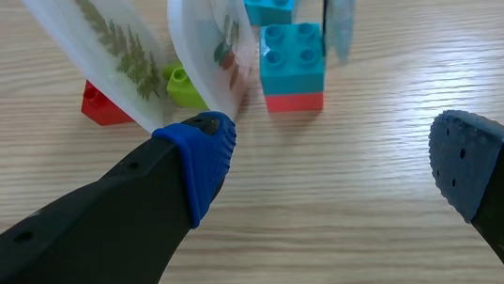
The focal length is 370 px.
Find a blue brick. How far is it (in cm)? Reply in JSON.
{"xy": [291, 49], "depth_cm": 17.5}
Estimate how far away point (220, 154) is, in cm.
12.0
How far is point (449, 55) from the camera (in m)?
0.226
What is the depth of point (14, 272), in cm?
5.6
